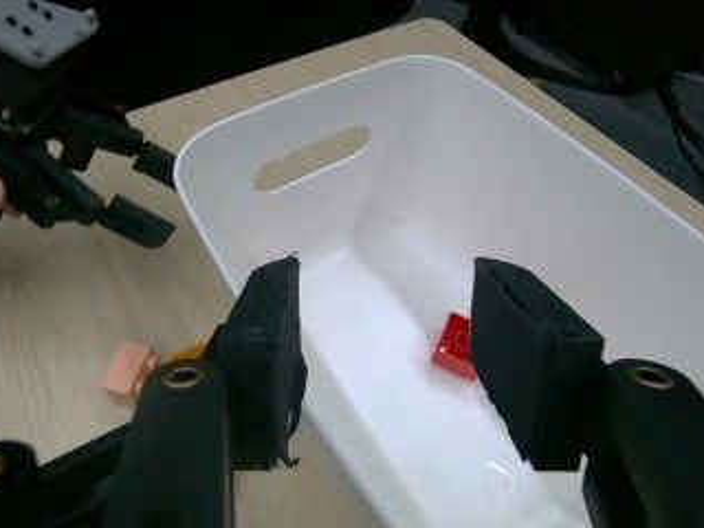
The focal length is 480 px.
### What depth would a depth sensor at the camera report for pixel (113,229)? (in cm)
28.4 cm

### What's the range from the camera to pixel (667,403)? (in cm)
6.2 cm

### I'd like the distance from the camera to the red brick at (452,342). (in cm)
31.6 cm

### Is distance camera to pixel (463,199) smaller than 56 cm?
yep

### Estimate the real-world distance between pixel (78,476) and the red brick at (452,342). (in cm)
27.6 cm

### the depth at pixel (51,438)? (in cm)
29.0 cm

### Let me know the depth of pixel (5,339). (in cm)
32.6 cm

